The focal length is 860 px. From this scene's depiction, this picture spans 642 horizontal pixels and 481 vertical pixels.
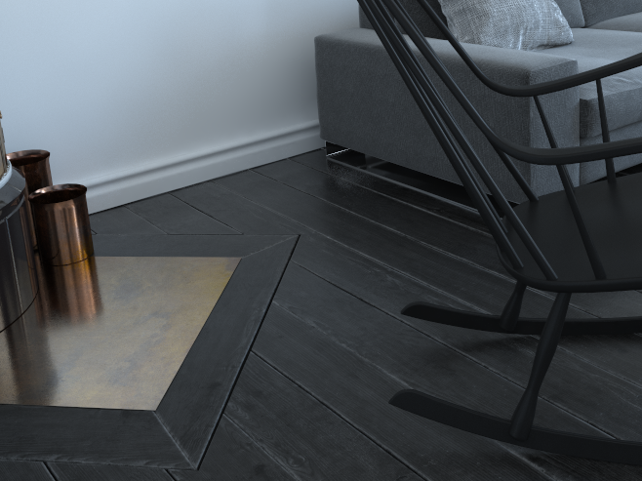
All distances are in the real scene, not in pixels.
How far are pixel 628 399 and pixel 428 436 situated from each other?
16.1 inches

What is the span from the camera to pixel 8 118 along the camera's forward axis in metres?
2.68

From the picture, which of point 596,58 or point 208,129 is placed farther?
point 208,129

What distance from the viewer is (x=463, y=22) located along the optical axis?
9.43 ft

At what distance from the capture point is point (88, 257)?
259 cm

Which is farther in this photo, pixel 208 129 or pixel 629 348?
pixel 208 129

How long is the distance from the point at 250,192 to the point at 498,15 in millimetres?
1049

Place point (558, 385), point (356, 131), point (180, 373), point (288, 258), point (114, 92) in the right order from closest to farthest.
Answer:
point (558, 385) < point (180, 373) < point (288, 258) < point (114, 92) < point (356, 131)

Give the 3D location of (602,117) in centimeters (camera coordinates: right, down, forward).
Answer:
(59, -26, 182)

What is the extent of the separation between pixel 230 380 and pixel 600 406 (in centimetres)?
76

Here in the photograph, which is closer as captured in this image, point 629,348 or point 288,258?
point 629,348

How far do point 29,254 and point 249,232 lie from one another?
67cm

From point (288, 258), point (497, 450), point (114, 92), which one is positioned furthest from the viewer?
point (114, 92)

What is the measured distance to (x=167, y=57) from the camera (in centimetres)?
294

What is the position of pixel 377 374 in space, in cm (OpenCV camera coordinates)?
(12, 28, 192)

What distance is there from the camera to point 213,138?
10.3ft

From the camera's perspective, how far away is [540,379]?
160cm

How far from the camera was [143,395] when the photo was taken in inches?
74.6

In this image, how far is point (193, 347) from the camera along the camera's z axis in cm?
207

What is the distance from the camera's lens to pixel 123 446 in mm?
1740

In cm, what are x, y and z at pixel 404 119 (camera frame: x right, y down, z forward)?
(28, -40, 284)

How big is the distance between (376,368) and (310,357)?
15 centimetres

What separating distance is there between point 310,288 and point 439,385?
1.82ft
